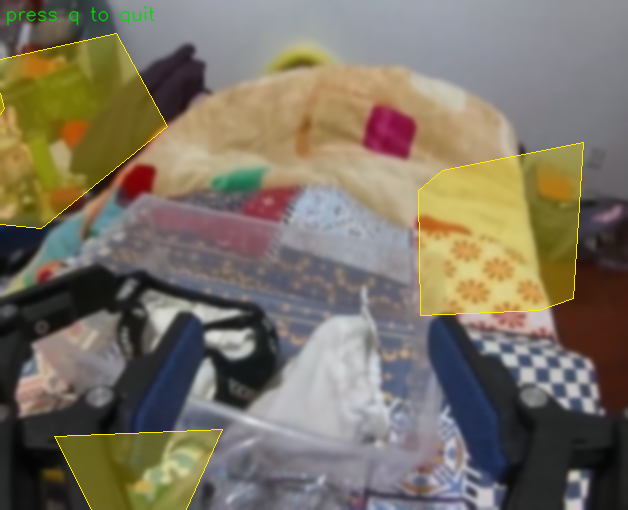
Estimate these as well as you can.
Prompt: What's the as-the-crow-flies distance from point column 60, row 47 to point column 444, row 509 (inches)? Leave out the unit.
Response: 78.5

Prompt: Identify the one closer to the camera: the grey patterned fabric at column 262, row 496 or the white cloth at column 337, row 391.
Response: grey patterned fabric

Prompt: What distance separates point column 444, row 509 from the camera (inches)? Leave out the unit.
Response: 7.7

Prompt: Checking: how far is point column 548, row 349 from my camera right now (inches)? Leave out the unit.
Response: 11.7

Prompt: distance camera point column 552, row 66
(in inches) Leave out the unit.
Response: 44.3

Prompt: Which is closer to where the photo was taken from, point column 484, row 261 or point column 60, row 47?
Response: point column 484, row 261

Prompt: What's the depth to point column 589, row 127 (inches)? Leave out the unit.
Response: 48.3

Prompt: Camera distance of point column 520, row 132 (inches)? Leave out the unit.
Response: 52.7

